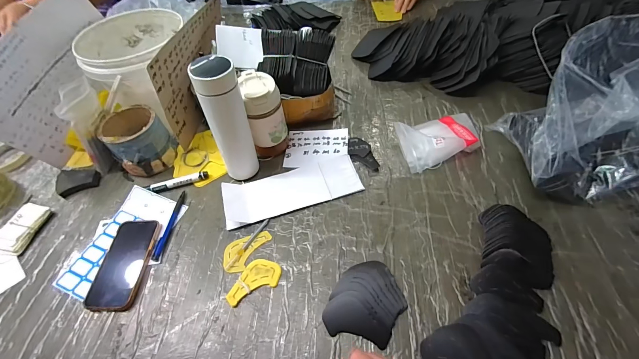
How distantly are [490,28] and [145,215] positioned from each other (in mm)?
871

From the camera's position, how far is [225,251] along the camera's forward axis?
0.48 metres

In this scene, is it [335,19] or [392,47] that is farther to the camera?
[335,19]

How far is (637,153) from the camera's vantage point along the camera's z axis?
1.441 feet

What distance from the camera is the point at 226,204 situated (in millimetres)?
515

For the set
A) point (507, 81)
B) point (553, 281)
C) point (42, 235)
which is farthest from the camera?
point (507, 81)

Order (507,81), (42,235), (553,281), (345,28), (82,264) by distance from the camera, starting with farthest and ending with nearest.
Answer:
(345,28) → (507,81) → (42,235) → (82,264) → (553,281)

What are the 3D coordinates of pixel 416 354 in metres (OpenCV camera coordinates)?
(0.127, 0.228, 0.372)

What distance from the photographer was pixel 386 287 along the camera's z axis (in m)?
0.42

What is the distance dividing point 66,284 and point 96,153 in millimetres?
251

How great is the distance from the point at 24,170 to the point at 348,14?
0.99 m

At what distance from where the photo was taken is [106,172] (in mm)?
614

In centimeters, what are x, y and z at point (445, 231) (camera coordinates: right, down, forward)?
(20.9, 8.7, 47.7)

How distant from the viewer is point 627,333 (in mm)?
371

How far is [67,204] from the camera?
1.871 feet

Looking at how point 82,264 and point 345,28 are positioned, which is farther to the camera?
point 345,28

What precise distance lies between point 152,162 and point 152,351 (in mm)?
342

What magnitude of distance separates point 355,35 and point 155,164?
2.270ft

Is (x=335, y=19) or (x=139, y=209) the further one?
(x=335, y=19)

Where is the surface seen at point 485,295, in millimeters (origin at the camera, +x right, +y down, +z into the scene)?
(234, 163, 403)

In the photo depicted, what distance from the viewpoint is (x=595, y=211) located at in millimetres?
482

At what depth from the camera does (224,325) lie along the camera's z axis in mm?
409

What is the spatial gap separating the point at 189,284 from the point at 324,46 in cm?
50.9
